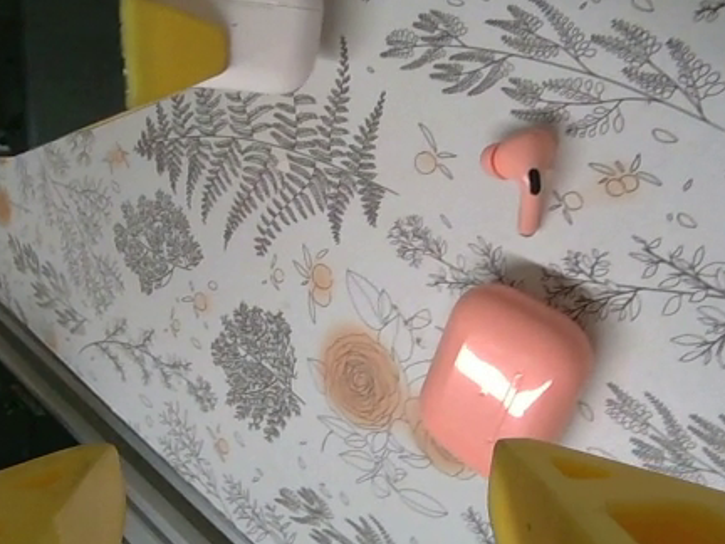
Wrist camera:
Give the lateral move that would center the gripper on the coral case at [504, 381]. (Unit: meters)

right by 0.061m

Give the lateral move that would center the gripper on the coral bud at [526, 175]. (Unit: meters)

right by 0.066m

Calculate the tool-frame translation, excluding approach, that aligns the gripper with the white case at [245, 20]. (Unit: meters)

left by 0.018m / up by 0.040m

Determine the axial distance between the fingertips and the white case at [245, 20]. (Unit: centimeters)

15.8cm

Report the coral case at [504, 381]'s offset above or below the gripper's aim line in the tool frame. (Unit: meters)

down by 0.054m

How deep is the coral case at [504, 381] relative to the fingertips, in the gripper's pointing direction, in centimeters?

8.6cm

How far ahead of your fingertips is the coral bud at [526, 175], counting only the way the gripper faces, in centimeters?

10.8cm

